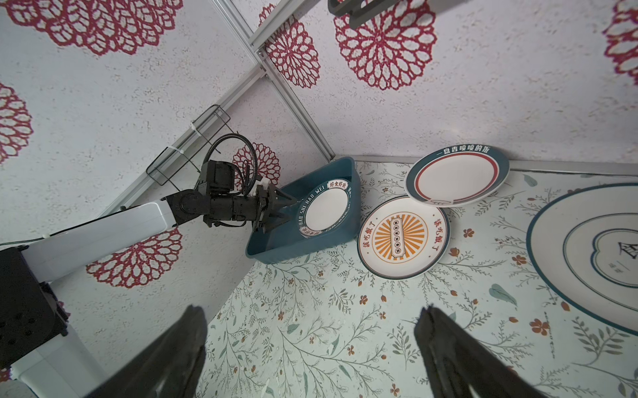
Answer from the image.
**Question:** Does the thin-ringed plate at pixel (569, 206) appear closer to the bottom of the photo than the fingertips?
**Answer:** No.

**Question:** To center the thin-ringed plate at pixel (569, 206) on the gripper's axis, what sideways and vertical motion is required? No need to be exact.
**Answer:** 36 centimetres to the right, 7 centimetres down.

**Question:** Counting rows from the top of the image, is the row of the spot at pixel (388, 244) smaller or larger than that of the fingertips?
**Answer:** Smaller.

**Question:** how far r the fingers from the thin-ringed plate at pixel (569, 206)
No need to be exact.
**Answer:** Roughly 42 centimetres.

